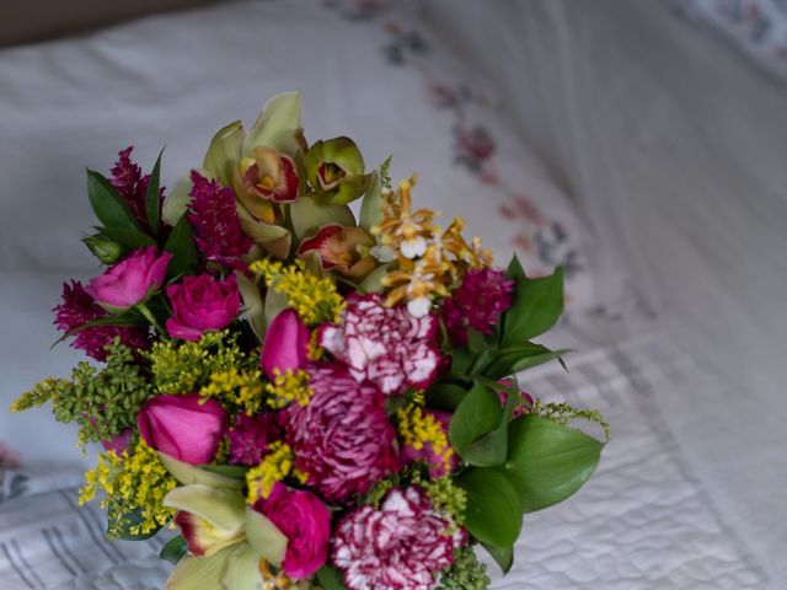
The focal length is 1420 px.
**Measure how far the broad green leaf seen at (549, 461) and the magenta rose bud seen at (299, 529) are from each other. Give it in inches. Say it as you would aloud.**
six inches

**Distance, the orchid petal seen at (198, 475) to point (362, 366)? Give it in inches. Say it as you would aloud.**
four inches

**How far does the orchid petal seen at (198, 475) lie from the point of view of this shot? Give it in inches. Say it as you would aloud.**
twenty-nine inches

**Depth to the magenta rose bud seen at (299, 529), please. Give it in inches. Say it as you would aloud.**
twenty-eight inches

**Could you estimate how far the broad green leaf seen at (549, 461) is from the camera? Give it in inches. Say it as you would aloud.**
thirty-one inches

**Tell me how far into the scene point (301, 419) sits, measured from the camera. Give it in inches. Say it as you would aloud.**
twenty-eight inches

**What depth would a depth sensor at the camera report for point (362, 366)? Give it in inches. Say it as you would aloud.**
twenty-eight inches

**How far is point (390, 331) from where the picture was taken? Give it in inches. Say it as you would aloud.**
twenty-eight inches

